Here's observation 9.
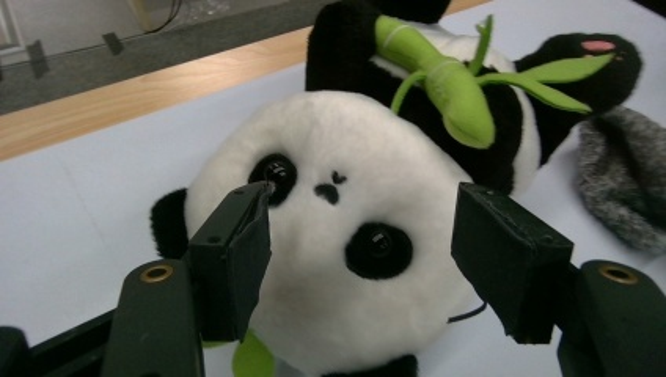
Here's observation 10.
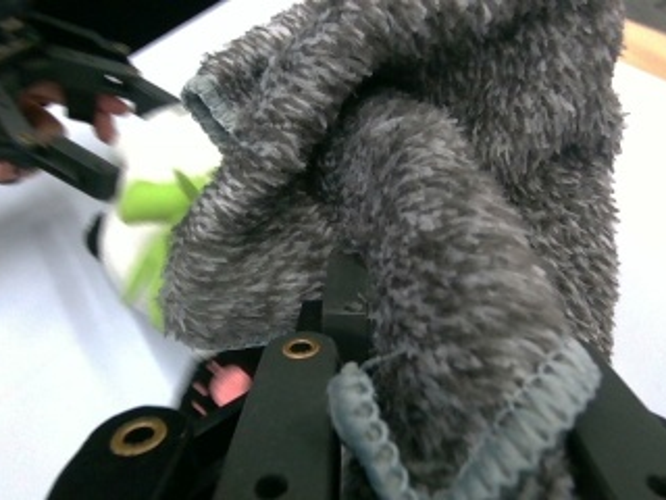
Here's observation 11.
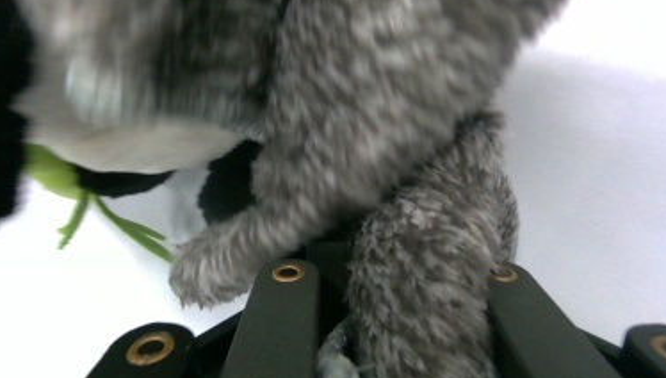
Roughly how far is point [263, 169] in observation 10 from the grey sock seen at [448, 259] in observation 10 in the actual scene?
4.7 cm
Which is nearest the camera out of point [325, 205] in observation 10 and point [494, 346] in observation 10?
Point [494, 346] in observation 10
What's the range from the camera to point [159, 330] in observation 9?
5.3 cm
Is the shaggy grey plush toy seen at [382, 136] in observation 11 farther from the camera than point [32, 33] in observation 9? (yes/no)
No
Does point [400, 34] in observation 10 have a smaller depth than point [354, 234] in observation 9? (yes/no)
Yes
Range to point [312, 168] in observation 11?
7.9 cm
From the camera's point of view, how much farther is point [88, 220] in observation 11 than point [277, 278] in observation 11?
15.5 cm
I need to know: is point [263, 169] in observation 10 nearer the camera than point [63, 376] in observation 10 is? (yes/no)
Yes
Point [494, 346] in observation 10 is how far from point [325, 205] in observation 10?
6.0 cm
